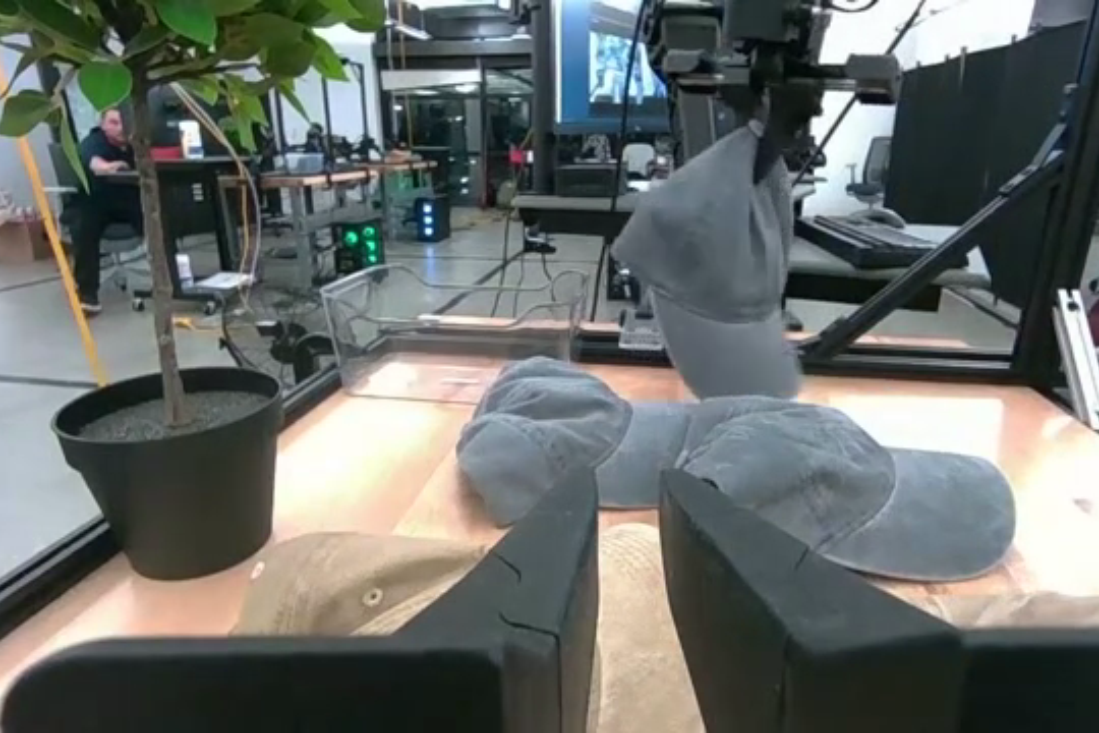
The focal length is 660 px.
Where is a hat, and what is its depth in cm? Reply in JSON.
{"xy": [705, 237], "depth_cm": 49.1}
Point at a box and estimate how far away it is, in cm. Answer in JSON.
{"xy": [17, 245], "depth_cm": 411.8}
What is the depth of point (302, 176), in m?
3.375
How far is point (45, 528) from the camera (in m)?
1.871
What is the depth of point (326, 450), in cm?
54.4
